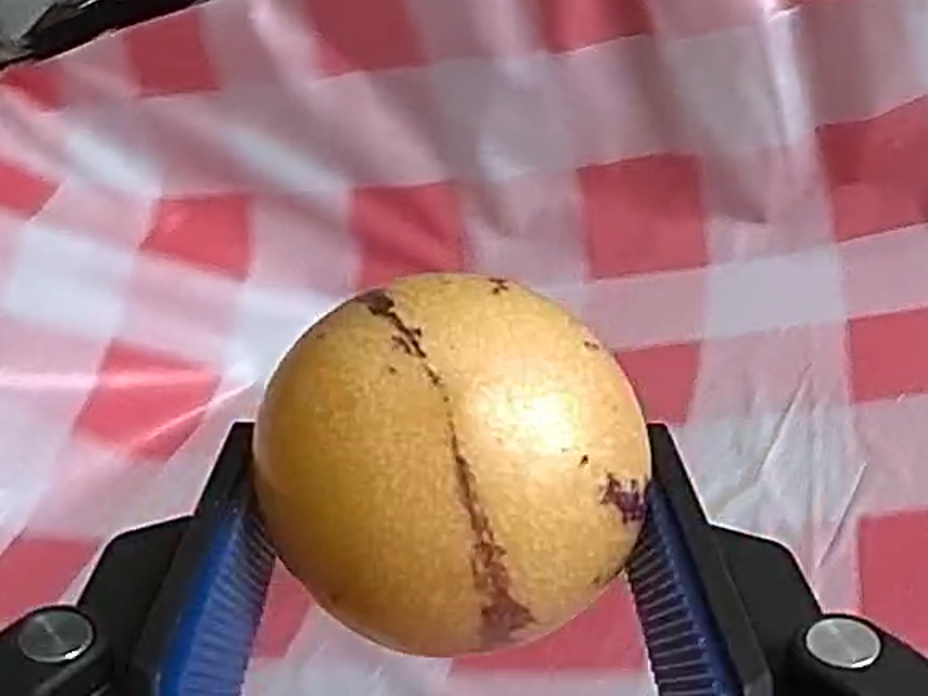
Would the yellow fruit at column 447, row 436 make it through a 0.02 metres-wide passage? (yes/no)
No.
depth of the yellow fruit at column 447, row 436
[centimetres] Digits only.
9.7
